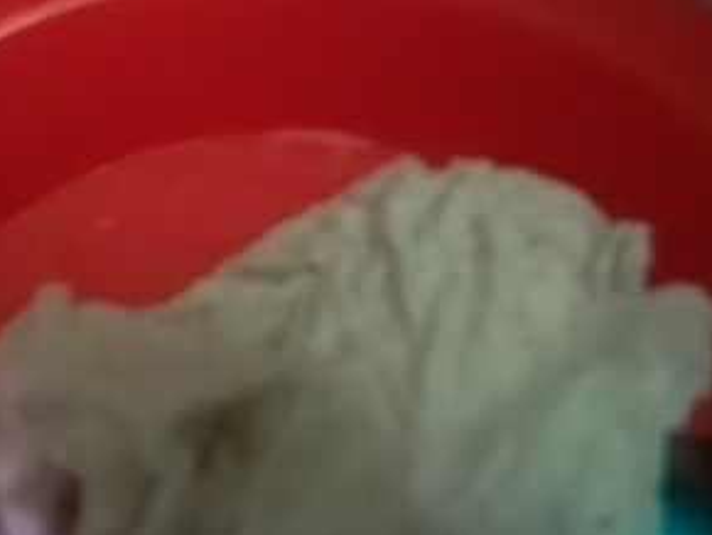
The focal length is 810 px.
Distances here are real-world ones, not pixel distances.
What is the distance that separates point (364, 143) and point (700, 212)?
0.03m

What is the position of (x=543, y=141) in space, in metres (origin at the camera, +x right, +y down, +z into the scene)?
(0.017, -0.012, 0.076)

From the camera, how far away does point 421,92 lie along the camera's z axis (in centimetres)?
7.8

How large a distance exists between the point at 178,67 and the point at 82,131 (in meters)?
0.01

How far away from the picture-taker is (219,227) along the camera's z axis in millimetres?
76

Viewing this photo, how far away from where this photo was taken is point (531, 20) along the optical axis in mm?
72

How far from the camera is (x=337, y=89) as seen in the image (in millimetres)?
78

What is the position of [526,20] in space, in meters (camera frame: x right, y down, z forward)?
(0.015, -0.022, 0.072)

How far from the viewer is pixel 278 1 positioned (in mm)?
73

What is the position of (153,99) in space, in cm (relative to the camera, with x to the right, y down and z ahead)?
(-1.9, -1.6, 7.5)

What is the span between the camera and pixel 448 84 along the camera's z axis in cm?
7.7

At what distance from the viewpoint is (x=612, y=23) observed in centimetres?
7.2

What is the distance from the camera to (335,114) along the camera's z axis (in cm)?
8.0

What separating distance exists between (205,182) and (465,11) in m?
0.03

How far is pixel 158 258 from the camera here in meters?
0.07
